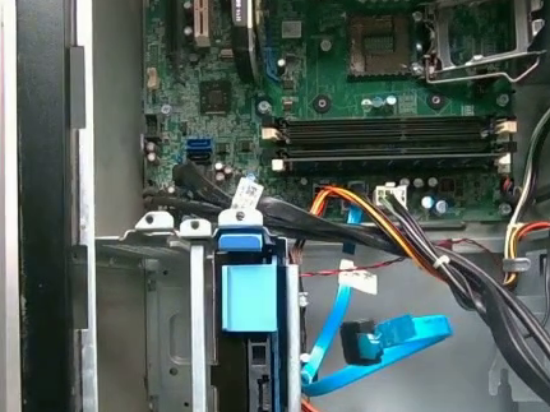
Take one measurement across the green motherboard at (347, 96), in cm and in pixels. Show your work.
Physical size ≈ 24.2 cm
Opposite edges: (144, 94), (512, 99)
Size in the image = √((512 - 144)² + (99 - 94)²) = 368 px
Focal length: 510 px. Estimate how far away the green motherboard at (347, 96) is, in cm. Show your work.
Depth = focal length × physical size / size in the image = 510 × 24.2 / 368 = 33.5 cm
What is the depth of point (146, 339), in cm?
35.2
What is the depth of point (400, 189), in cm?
30.8
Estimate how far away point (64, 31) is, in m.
0.19
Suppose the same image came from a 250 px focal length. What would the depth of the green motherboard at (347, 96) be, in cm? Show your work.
Depth = focal length × physical size / size in the image = 250 × 24.2 / 368 = 16.4 cm
